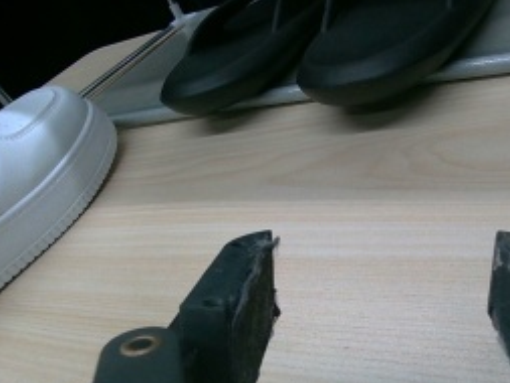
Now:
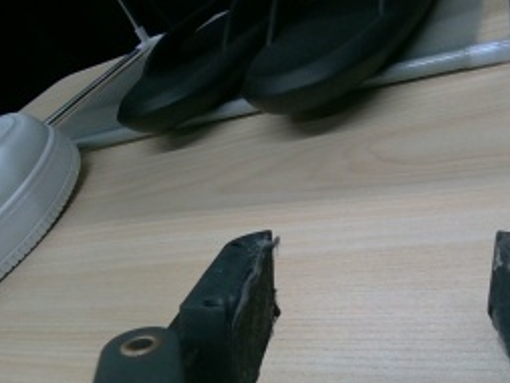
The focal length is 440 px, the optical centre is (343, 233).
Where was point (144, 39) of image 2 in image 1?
[178, 16]
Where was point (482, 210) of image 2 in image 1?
out of view
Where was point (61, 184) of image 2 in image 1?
[99, 162]
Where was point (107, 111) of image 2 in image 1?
[147, 88]
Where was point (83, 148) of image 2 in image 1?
[120, 125]
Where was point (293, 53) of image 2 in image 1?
[353, 42]
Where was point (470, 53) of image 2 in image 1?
out of view
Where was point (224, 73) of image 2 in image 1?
[273, 58]
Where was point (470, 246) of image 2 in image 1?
out of view
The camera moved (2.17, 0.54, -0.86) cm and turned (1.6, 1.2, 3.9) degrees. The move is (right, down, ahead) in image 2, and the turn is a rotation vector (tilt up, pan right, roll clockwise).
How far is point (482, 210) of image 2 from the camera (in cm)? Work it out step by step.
Match in image 1: out of view, so can't triangulate
Estimated depth ≈ 16.5 cm
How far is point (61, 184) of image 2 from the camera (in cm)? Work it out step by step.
Match in image 1: (99, 162)
Lens distortion: small
Without the rotation = (99, 162) rotated by (-1.6, -1.2, -3.9) degrees = (84, 191)
Disparity in x = 84 - 61 = 23 px
Pixels from centre = 84 - 343 = -259 px
Depth = (focal length · move right - pixels from centre · move ahead) / disparity = (440 · 2.17 - (-259) · (-0.86)) / 23 = (954.8 - 222.74) / 23 = 732.06 / 23 = 31.8 cm
